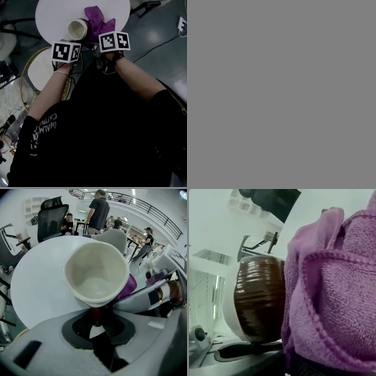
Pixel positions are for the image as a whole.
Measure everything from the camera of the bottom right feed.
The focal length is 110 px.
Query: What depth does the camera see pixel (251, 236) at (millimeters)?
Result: It's about 2279 millimeters away.
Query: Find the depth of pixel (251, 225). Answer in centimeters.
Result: Close to 323.9 centimeters.
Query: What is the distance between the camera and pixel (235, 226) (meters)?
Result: About 3.184 meters.
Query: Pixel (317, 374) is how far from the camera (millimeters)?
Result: 57 millimeters.
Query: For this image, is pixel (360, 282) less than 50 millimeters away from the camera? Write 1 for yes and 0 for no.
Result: 0
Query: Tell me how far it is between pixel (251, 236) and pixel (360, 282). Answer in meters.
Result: ~2.531 meters
